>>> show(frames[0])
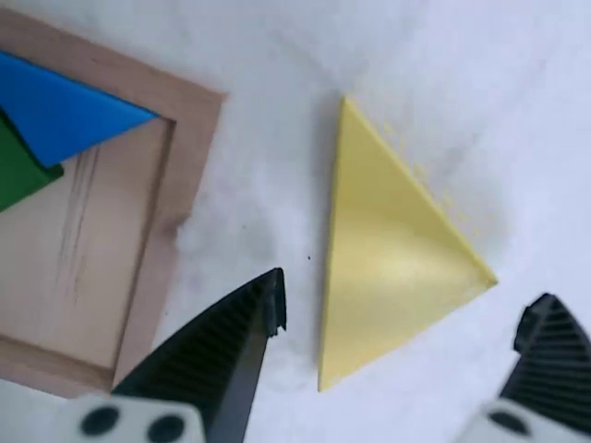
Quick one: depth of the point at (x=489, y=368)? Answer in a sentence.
In camera coordinates, the point at (x=489, y=368) has a depth of 14.2cm.
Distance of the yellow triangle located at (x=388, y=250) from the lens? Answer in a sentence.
The yellow triangle located at (x=388, y=250) sits 11.7cm from the camera.
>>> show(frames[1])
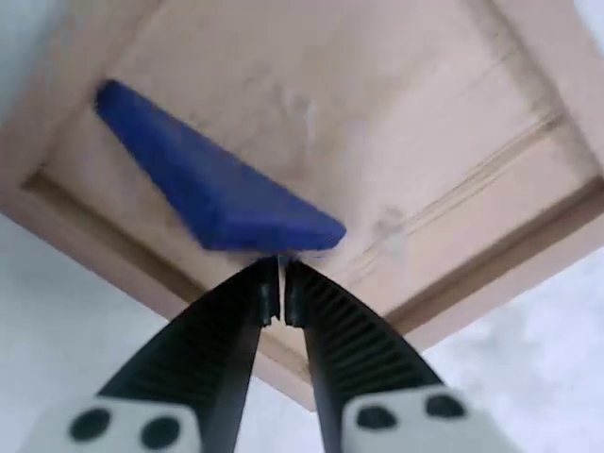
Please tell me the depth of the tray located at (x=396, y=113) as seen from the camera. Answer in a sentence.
The tray located at (x=396, y=113) appears at a camera distance of 11.0cm.
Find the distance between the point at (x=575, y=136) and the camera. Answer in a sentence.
Along the camera's viewing axis, the point at (x=575, y=136) is 11.1cm out.
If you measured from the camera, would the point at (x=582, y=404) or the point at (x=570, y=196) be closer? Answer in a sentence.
Measured from the camera, the closer of the point at (x=582, y=404) and the point at (x=570, y=196) is the point at (x=570, y=196).
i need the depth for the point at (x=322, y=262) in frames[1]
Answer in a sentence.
The range from the camera to the point at (x=322, y=262) in frames[1] is 13.2cm.
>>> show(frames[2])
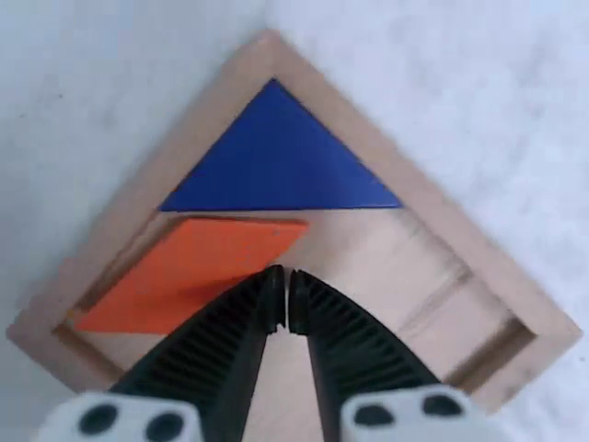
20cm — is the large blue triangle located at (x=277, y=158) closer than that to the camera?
Yes
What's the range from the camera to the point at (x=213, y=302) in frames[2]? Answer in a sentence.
The scene depth at the point at (x=213, y=302) in frames[2] is 10.9cm.
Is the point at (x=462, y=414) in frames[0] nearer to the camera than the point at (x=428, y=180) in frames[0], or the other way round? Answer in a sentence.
Of the point at (x=428, y=180) in frames[0] and the point at (x=462, y=414) in frames[0], the one in front from the camera's view is the point at (x=428, y=180) in frames[0].
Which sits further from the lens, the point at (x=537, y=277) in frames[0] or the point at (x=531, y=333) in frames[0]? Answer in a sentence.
In terms of distance to the camera, between the point at (x=531, y=333) in frames[0] and the point at (x=537, y=277) in frames[0] the larger belongs to the point at (x=537, y=277) in frames[0].
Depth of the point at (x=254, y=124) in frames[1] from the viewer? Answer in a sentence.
The camera is separated from the point at (x=254, y=124) in frames[1] by 11.2cm.
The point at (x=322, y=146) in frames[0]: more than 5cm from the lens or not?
Yes
